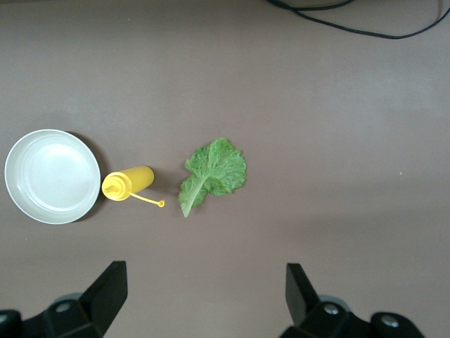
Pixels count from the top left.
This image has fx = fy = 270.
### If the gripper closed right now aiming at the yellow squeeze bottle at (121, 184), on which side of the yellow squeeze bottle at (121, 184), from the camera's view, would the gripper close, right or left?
right

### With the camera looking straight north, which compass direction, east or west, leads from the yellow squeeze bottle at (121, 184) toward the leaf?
east

